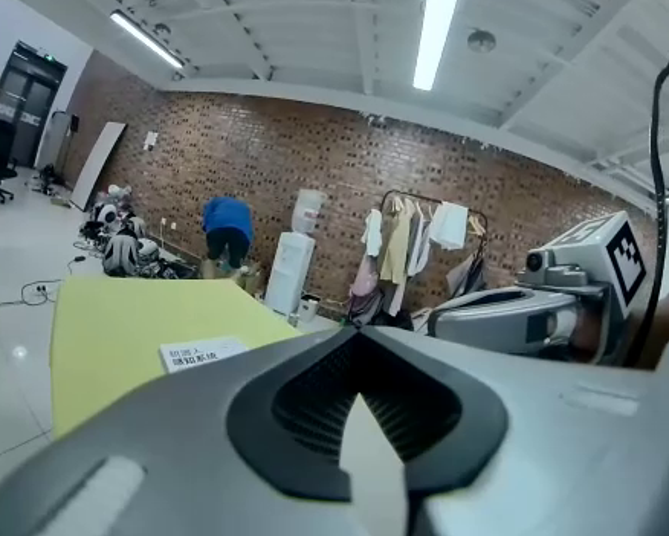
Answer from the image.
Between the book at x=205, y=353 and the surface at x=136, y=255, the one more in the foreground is the book at x=205, y=353.
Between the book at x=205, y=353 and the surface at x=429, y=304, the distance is 2.41 m.
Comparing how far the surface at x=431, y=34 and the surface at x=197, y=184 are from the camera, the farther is the surface at x=197, y=184.
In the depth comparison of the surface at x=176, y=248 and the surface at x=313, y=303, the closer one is the surface at x=313, y=303.
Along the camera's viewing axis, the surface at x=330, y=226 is 2.56 m out.
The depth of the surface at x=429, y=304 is 2.48 m.
